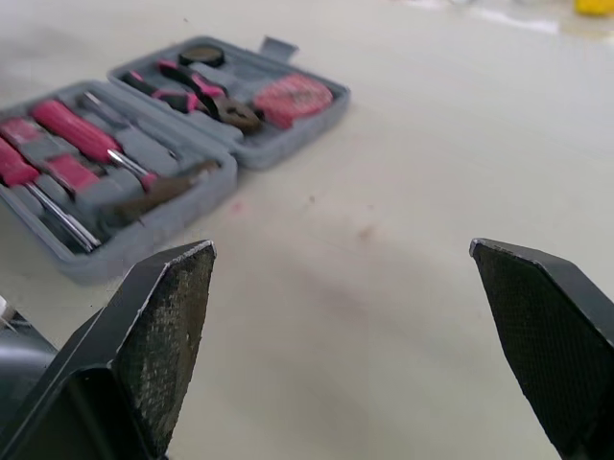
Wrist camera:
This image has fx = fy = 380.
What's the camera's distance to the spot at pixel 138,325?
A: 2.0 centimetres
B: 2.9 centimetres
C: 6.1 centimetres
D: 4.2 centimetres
C

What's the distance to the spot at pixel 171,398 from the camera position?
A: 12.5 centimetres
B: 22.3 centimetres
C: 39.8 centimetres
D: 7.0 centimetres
D

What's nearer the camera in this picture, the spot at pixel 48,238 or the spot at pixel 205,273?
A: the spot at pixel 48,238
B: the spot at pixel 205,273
B

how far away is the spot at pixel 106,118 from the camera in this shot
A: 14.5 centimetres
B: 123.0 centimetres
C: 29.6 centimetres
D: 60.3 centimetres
C

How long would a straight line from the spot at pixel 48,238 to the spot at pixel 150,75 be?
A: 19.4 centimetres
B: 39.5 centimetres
A

